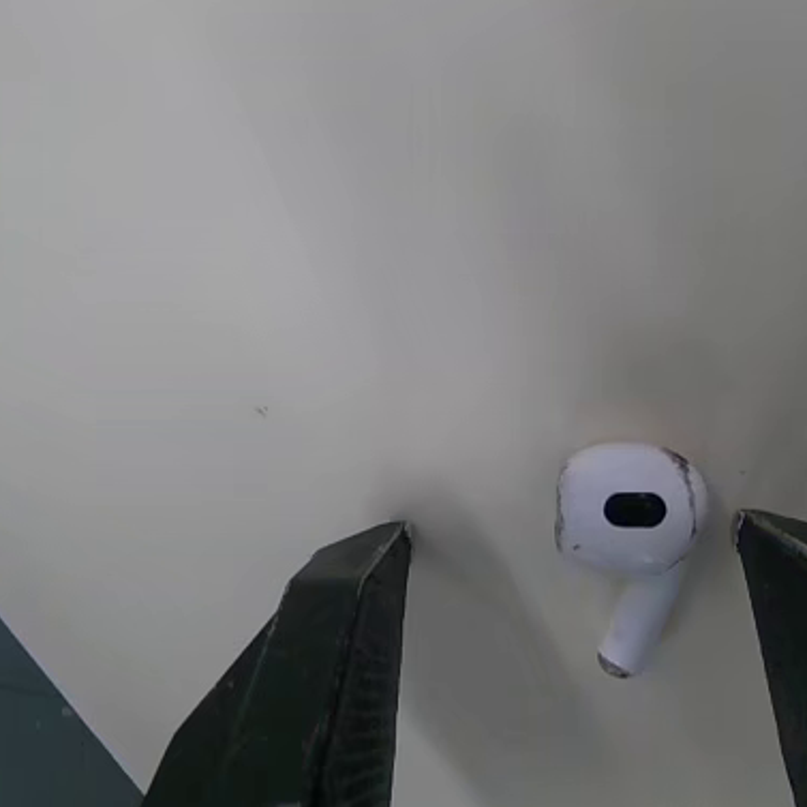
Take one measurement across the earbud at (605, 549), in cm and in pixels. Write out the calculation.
Physical size ~ 1.7 cm
Opposite edges: (558, 533), (681, 577)
Apparent size = sqrt((681 - 558)**2 + (577 - 533)**2) = 131 px
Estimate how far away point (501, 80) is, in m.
0.086
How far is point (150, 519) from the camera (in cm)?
10.7
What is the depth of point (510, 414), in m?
0.098
